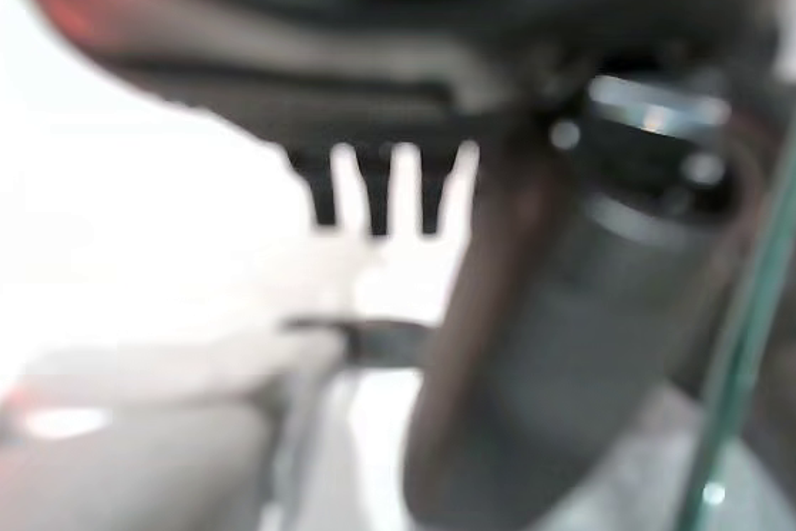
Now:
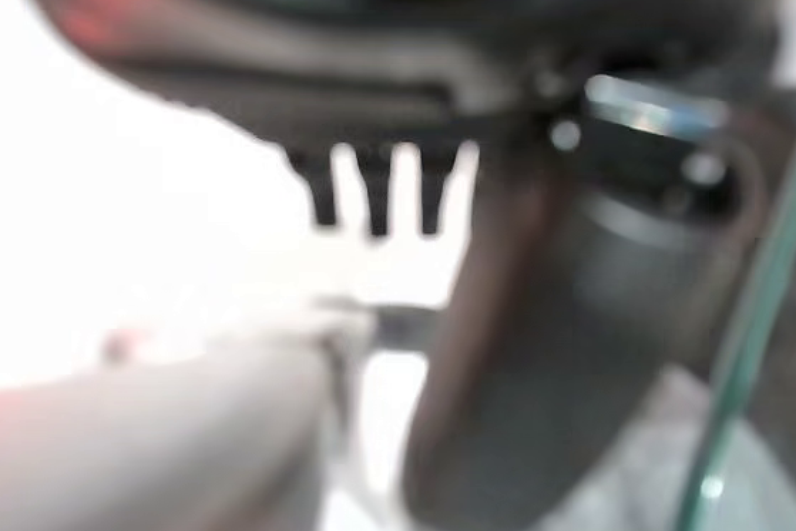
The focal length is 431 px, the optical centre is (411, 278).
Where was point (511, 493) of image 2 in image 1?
on the gripper
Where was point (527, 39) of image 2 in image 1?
on the gripper
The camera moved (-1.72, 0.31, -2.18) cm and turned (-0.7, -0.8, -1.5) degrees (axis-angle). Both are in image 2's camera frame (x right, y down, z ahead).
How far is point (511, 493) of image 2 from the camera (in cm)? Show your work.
Match in image 1: it moves with the camera, so can't triangulate
Depth ≈ 6.1 cm
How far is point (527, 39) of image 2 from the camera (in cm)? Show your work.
Match in image 1: it moves with the camera, so can't triangulate
Depth ≈ 4.7 cm
